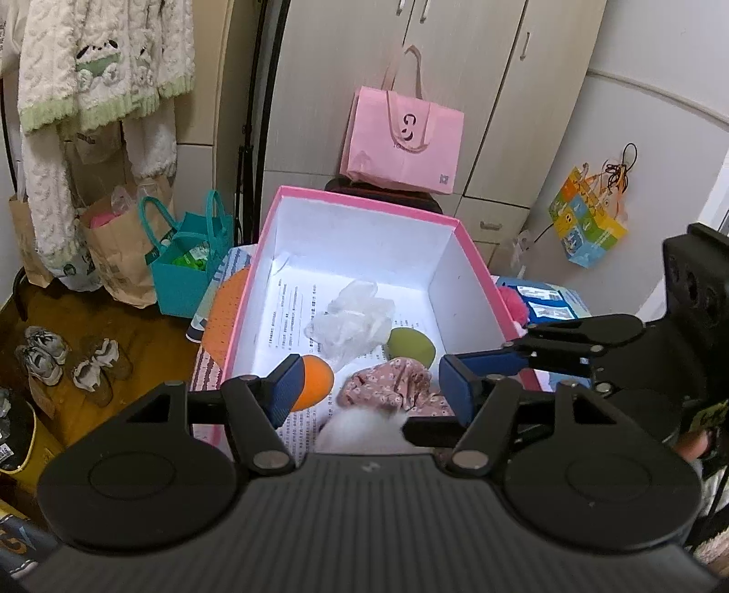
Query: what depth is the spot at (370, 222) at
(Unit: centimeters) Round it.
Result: That's 37 centimeters.
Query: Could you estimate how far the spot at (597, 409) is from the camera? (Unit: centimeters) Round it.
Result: 7 centimeters from the camera.
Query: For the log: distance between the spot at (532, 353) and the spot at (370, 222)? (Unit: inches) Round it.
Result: ~9 inches
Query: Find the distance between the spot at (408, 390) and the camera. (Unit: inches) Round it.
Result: The spot at (408, 390) sits about 11 inches away.
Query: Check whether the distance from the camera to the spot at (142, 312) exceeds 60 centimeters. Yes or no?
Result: yes
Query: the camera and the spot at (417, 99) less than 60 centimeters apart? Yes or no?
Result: no
